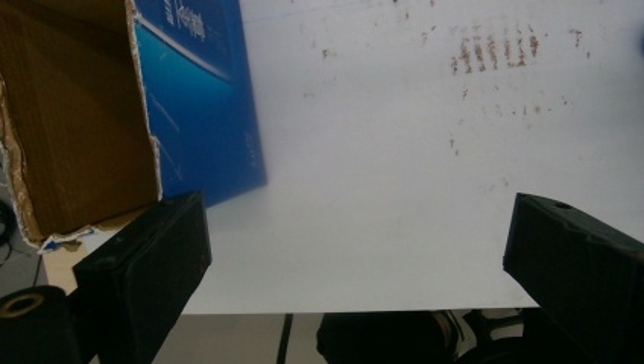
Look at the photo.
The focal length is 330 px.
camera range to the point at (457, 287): 321 millimeters
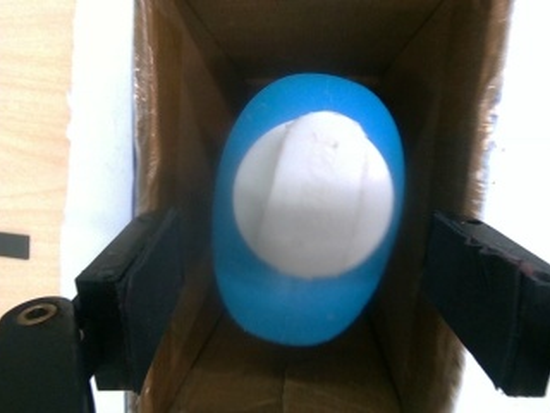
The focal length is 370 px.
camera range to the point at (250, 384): 146 millimeters
